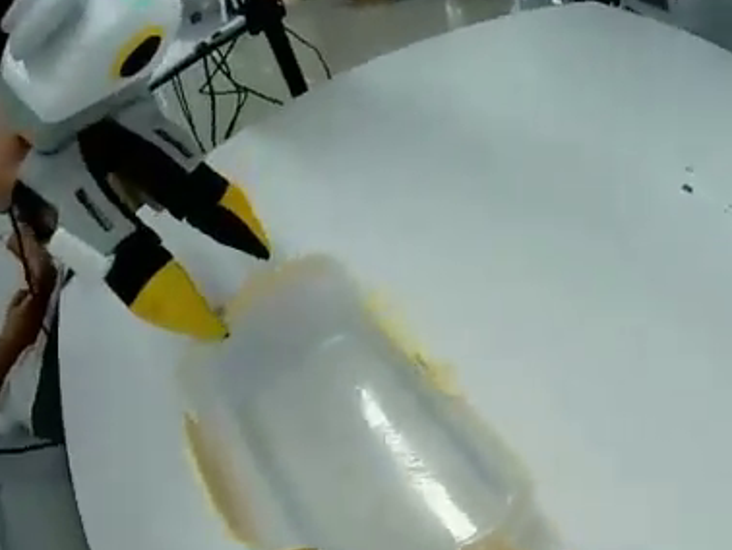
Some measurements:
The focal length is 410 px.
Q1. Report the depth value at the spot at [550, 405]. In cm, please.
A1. The depth is 19.4 centimeters.

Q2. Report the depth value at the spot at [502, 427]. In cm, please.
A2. The depth is 19.6 centimeters.

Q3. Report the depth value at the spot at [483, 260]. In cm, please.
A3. The depth is 27.0 centimeters.

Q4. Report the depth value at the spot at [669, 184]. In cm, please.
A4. The depth is 26.9 centimeters.

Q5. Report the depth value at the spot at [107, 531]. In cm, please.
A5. The depth is 22.9 centimeters.

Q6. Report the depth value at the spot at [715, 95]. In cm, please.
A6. The depth is 34.7 centimeters.

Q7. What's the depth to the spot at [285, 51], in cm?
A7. The depth is 70.2 centimeters.

